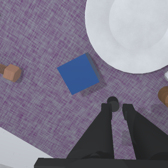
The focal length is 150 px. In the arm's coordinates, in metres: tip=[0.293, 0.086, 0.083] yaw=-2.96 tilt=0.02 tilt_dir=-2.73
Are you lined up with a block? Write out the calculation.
Block: pixel (79, 73)
Going straight down, the gripper lands at: (110, 81)
Gap right in the image ≈ -0.049 m
Gap up in the image ≈ 0.021 m
Image right, in the arm's axes = (cos(yaw), sin(yaw)) = (cos(-2.96), sin(-2.96)) = (-0.984, -0.181)
Image up, in the arm's axes = (-sin(yaw), cos(yaw)) = (0.181, -0.984)
Move = gap right * image right + gap up * image up = -0.049 * (-0.984, -0.181) + 0.021 * (0.181, -0.984) = (0.052, -0.012) m
Goal = tip + move = (0.293, 0.086) + (0.052, -0.012) = (0.345, 0.074) m
Distance to move = sqrt(0.052^2 + (-0.012)^2) = 0.053 m
Lined up (within 0.02 m)? 0.053 >= 0.02, so no
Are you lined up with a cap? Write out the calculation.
Cap: pixel (114, 103)
Going straight down, the gripper lands at: (110, 81)
Gap right in the image ≈ 0.005 m
Gap up in the image ≈ -0.032 m
Image right, in the arm's axes = (cos(yaw), sin(yaw)) = (cos(-2.96), sin(-2.96)) = (-0.984, -0.181)
Image up, in the arm's axes = (-sin(yaw), cos(yaw)) = (0.181, -0.984)
Move = gap right * image right + gap up * image up = 0.005 * (-0.984, -0.181) + (-0.032) * (0.181, -0.984) = (-0.011, 0.031) m
Goal = tip + move = (0.293, 0.086) + (-0.011, 0.031) = (0.282, 0.117) m
Distance to move = sqrt((-0.011)^2 + 0.031^2) = 0.033 m
Lined up (within 0.02 m)? 0.033 >= 0.02, so no
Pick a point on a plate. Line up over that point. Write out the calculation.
Plate: pixel (140, 31)
Going straight down, the gripper lands at: (110, 81)
Gap right in the image ≈ 0.045 m
Gap up in the image ≈ 0.084 m
Image right, in the arm's axes = (cos(yaw), sin(yaw)) = (cos(-2.96), sin(-2.96)) = (-0.984, -0.181)
Image up, in the arm's axes = (-sin(yaw), cos(yaw)) = (0.181, -0.984)
Move = gap right * image right + gap up * image up = 0.045 * (-0.984, -0.181) + 0.084 * (0.181, -0.984) = (-0.029, -0.091) m
Goal = tip + move = (0.293, 0.086) + (-0.029, -0.091) = (0.264, -0.005) m
Distance to move = sqrt((-0.029)^2 + (-0.091)^2) = 0.096 m
Lined up before the move (within 0.02 m)? 0.096 >= 0.02, so no
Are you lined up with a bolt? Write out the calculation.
Bolt: pixel (7, 71)
Going straight down, the gripper lands at: (110, 81)
Gap right in the image ≈ -0.167 m
Gap up in the image ≈ 0.020 m
Image right, in the arm's axes = (cos(yaw), sin(yaw)) = (cos(-2.96), sin(-2.96)) = (-0.984, -0.181)
Image up, in the arm's axes = (-sin(yaw), cos(yaw)) = (0.181, -0.984)
Move = gap right * image right + gap up * image up = -0.167 * (-0.984, -0.181) + 0.020 * (0.181, -0.984) = (0.168, 0.011) m
Goal = tip + move = (0.293, 0.086) + (0.168, 0.011) = (0.461, 0.097) m
Distance to move = sqrt(0.168^2 + 0.011^2) = 0.168 m
Lined up (within 0.02 m)? 0.168 >= 0.02, so no
